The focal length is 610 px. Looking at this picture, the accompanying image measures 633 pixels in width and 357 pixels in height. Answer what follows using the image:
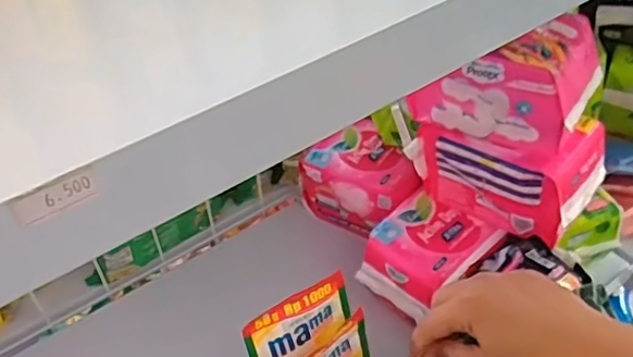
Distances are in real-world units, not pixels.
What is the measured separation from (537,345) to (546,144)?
0.175 metres

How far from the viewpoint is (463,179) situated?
53.3cm

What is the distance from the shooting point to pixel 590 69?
49.6cm

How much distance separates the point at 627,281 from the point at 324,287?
34.4 centimetres

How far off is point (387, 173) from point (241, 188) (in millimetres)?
178

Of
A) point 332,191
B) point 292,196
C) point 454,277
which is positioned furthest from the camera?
point 292,196

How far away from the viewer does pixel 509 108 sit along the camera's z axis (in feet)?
1.580

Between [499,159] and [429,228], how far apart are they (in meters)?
0.100

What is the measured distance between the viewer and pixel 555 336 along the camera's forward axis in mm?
367

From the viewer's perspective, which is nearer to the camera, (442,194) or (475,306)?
(475,306)

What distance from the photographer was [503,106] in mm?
485

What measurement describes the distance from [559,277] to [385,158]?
0.202 metres

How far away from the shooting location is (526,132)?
486 millimetres

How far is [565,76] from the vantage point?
1.502ft

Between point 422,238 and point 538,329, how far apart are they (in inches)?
7.26

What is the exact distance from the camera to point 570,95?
46.6 centimetres

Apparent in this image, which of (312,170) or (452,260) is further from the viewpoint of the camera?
(312,170)

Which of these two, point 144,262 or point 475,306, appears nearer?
point 475,306

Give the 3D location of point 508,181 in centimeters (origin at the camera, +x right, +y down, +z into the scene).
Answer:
(15.8, 0.2, 50.4)

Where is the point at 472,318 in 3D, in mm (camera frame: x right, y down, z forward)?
(101, 90, 395)

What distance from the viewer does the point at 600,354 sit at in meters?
0.351

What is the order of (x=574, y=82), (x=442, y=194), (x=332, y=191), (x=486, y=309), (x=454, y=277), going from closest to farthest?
(x=486, y=309), (x=574, y=82), (x=454, y=277), (x=442, y=194), (x=332, y=191)

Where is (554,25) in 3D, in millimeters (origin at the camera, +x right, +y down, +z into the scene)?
(191, -123, 490)
